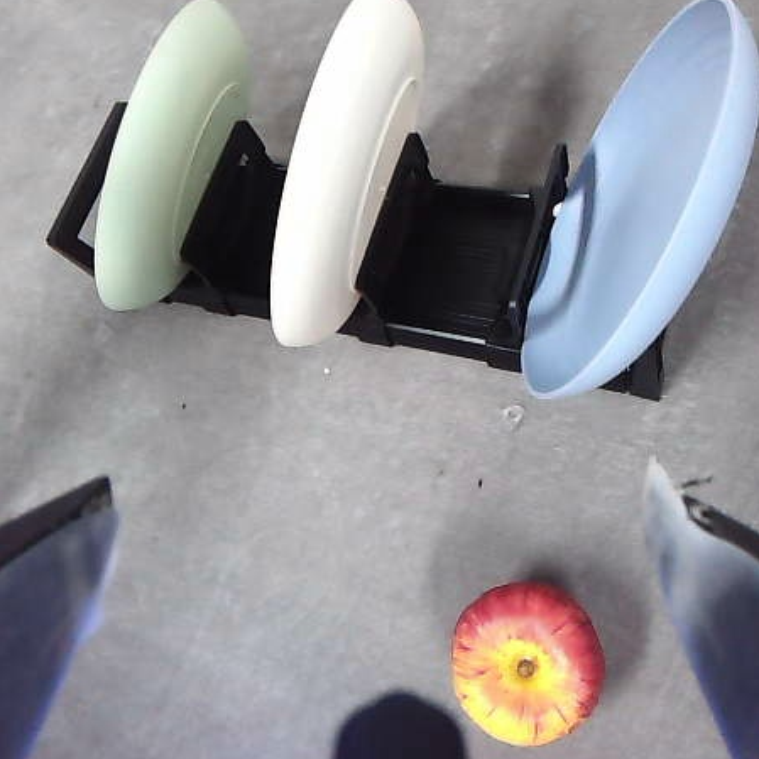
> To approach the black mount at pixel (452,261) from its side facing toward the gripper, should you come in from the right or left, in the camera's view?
left
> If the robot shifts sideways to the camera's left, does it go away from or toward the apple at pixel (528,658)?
away from
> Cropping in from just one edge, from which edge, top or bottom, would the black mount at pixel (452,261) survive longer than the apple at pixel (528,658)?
bottom
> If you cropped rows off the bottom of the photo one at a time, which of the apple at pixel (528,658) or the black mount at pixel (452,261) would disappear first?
the apple
